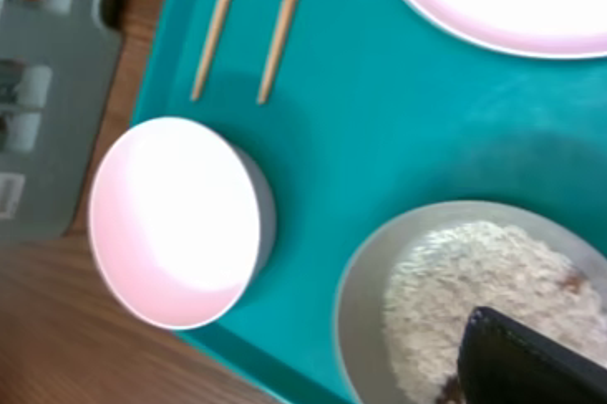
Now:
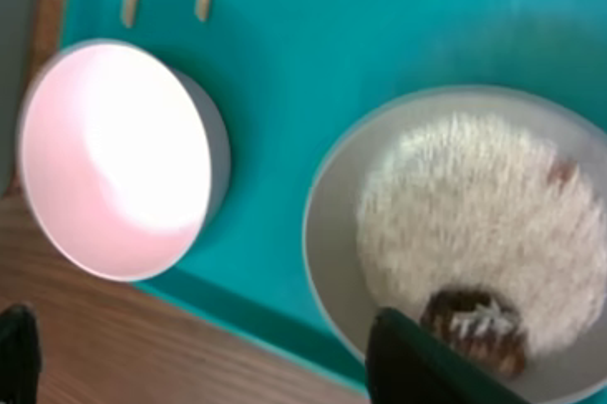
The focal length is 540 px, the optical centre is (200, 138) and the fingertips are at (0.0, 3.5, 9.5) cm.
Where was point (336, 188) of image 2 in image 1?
[370, 269]
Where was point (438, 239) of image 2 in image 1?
[457, 326]
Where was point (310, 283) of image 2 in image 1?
[338, 353]
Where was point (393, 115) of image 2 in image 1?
[426, 214]
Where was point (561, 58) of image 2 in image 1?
[579, 182]
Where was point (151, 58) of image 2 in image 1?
[215, 135]
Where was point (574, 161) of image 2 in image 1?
[585, 277]
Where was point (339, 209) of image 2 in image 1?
[370, 288]
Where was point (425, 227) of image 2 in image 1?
[446, 314]
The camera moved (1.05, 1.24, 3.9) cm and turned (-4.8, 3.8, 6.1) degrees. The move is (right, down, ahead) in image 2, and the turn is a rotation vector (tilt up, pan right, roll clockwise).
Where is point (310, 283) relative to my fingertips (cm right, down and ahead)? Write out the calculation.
Same point in image 1: (338, 353)
Lens distortion: small
Without the rotation = (338, 353) rotated by (4.8, -3.8, -6.1) degrees = (316, 286)
Shift in x = 316 - 310 = 6 px, too small to triangulate
Estimated depth: about 22.3 cm
Right of the camera = (x - centre x) * depth / focal length = (310 - 200) * 22.3 / 540 = 4.5 cm
Down from the camera = (y - centre y) * depth / focal length = (283 - 138) * 22.3 / 540 = 6.0 cm
From the fingertips = (right, down, depth) - fingertips = (4.5, 6.0, 22.3) - (0.0, 3.5, 9.5) = (4.5, 2.5, 12.8) cm
Would the fingertips close on that exact spot? no
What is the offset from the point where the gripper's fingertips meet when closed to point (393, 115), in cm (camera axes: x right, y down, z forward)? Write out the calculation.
Same point in image 1: (426, 214)
Lens distortion: small
Without the rotation = (426, 214) rotated by (4.8, -3.8, -6.1) degrees = (388, 145)
Shift in y = 145 - 115 = 30 px
Pixels from centre = 145 - 138 = 7 px
Depth = (focal length * move down - pixels from centre * move ahead) / shift = (540 * 1.24 - 7 * 3.9) / 30 = (669.6 - 27.3) / 30 = 642.3 / 30 = 21.4 cm
Right of the camera = (x - centre x) * depth / focal length = (393 - 200) * 21.4 / 540 = 7.6 cm
Down from the camera = (y - centre y) * depth / focal length = (115 - 138) * 21.4 / 540 = -0.9 cm
From the fingertips = (right, down, depth) - fingertips = (7.6, -0.9, 21.4) - (0.0, 3.5, 9.5) = (7.6, -4.4, 11.9) cm
Would the fingertips close on that exact spot? no
